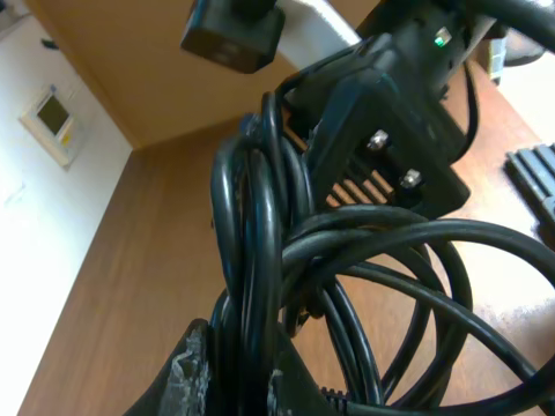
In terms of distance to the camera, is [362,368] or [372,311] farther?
[372,311]

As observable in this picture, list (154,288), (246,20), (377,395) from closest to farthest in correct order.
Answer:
(377,395) → (246,20) → (154,288)

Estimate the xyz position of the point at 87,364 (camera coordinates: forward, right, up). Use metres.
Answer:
(0.541, -0.288, -0.237)

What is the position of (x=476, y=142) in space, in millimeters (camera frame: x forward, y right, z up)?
(609, 308, 101)

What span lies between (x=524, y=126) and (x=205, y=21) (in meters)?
0.60

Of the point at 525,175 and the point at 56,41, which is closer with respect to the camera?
the point at 525,175

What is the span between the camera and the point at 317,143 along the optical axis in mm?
138

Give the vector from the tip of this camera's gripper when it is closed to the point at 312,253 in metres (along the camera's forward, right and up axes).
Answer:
(0.011, 0.019, 0.021)

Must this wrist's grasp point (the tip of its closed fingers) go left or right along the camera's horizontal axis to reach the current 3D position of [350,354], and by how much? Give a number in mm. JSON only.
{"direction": "right", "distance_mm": 32}

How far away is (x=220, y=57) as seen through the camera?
189 mm

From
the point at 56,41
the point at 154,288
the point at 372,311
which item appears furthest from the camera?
the point at 56,41

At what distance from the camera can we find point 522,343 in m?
0.40

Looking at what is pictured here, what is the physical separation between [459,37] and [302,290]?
6.29 inches

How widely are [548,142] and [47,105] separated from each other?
0.85 m

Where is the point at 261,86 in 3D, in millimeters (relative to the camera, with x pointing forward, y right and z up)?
(860, -38, 279)

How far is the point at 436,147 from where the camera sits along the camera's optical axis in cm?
14.4

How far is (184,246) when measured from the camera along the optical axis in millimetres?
653

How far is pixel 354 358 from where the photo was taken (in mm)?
121

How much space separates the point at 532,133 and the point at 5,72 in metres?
0.88

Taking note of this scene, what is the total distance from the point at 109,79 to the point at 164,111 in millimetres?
146

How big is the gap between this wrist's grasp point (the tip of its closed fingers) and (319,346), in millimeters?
390

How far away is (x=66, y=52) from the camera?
0.80 meters

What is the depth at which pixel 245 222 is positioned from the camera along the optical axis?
95 mm

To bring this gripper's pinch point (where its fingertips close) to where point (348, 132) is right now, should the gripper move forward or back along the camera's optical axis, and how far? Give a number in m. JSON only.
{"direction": "forward", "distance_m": 0.041}

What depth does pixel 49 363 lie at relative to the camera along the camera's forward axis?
22.21 inches

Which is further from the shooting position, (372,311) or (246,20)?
(372,311)
